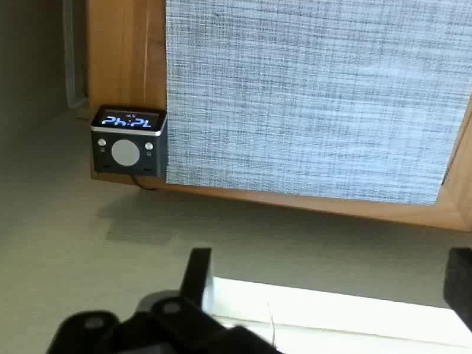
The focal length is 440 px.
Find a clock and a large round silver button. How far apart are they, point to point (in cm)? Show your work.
Clock: at (128, 128), depth ≈ 60.9 cm
Large round silver button: at (125, 154), depth ≈ 61.7 cm
Gap in the image plane ≈ 3.5 cm
Depth gap = 61.7 - 60.9 = 0.8 cm
Distance = √(gap in the image plane² + depth gap²) = √(3.5² + 0.8²) = 3.6 cm
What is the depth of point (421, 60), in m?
0.615
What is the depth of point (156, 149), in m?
0.615
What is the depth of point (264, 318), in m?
0.677
